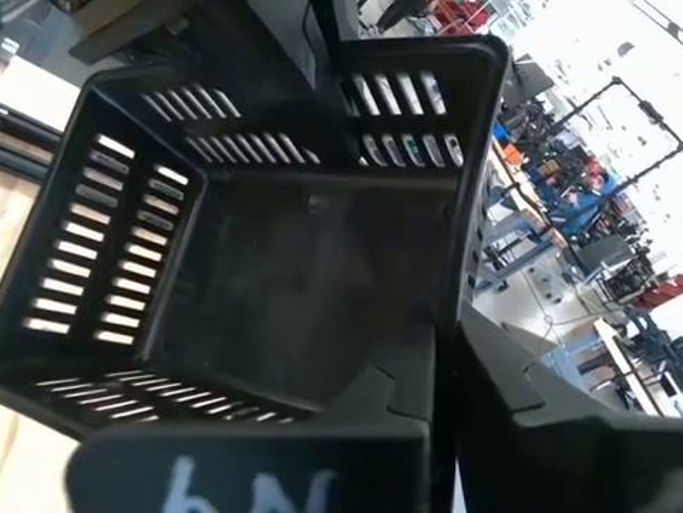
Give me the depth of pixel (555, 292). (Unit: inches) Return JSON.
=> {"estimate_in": 158.2}
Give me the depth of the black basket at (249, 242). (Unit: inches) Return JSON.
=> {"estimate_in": 8.4}
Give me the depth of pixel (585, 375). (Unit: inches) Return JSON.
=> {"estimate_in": 96.7}
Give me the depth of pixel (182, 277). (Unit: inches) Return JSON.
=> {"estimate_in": 8.9}
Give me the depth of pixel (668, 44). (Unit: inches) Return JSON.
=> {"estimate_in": 130.8}
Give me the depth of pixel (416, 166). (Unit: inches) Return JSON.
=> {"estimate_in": 6.9}
